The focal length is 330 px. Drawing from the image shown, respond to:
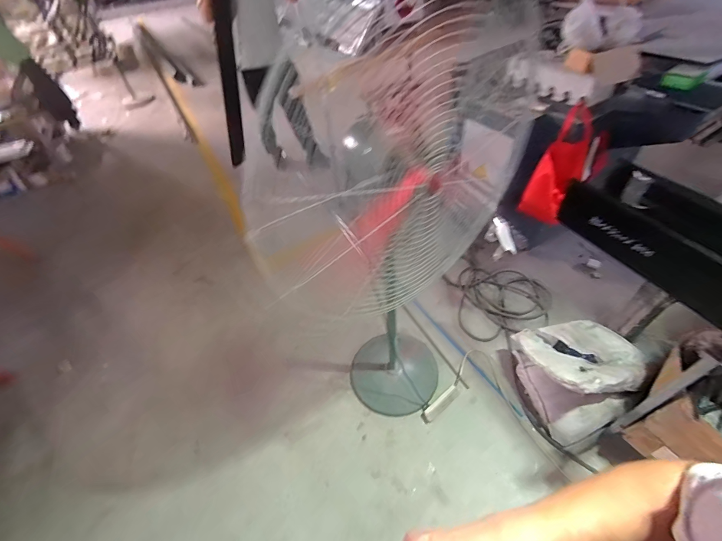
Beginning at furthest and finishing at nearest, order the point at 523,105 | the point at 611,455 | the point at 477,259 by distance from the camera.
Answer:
the point at 477,259, the point at 523,105, the point at 611,455

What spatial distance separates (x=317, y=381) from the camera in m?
1.688

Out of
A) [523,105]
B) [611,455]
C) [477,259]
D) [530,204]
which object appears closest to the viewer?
[611,455]

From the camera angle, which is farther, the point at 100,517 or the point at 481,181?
the point at 481,181

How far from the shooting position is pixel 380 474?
1.390m

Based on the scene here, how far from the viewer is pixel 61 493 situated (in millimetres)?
1514

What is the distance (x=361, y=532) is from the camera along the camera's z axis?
125.7cm

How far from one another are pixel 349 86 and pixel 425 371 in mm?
1831

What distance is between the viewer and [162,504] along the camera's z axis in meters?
1.413

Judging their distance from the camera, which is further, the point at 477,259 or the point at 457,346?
the point at 477,259

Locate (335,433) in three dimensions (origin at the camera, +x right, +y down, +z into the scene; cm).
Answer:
(-11.8, 74.4, 151.8)

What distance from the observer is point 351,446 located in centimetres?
147.3

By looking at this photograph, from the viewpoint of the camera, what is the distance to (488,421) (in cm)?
147.6

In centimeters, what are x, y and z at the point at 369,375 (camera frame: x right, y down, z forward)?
(4.1, 51.0, 161.2)

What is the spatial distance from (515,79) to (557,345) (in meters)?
1.242

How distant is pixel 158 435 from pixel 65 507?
1.498 feet

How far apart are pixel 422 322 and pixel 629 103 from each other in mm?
1347

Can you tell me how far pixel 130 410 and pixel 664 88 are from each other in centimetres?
276.1

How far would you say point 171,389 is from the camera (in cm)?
167.0

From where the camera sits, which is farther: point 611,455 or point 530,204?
point 530,204

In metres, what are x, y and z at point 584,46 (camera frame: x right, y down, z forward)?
(0.924, -0.926, 1.374)

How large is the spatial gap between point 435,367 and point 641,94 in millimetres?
1480

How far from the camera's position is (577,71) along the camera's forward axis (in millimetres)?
1453
